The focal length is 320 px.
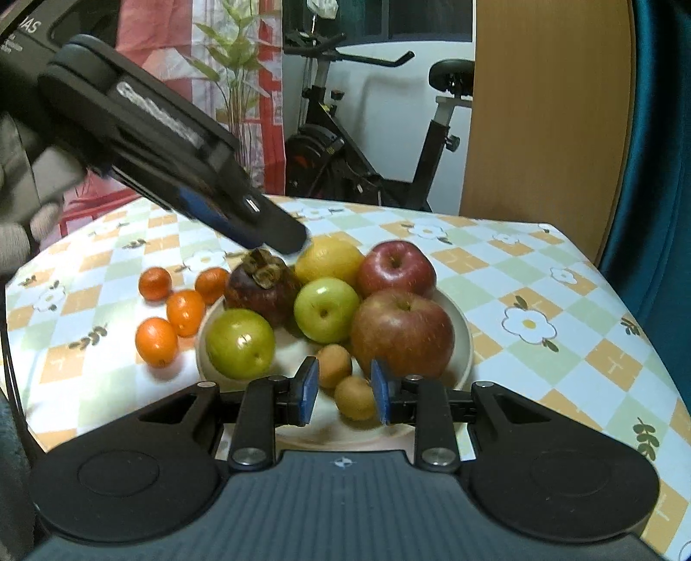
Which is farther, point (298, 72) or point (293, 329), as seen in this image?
point (298, 72)

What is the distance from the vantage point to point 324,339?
21.6cm

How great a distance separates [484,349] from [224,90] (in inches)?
45.49

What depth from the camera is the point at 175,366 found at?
0.708ft

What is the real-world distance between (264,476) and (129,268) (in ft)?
1.288

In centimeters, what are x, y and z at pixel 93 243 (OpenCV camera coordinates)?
(-41.1, -6.7, 41.1)

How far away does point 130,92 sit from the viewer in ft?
0.257

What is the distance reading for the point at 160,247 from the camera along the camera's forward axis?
15.42 inches

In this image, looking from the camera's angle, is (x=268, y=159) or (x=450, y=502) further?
(x=268, y=159)

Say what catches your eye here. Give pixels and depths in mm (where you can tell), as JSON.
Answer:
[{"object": "wooden panel", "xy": [544, 107], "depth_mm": 413}, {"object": "exercise bike", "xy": [346, 164]}]

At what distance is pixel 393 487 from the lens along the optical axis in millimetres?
48

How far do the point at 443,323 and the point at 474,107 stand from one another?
1.726 feet

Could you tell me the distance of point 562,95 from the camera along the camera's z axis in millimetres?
379

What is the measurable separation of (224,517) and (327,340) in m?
0.178

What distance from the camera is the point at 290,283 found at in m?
0.232

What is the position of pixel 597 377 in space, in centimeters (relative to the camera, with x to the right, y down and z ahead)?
(21.0, 7.6, 19.5)

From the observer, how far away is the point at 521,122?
458 millimetres
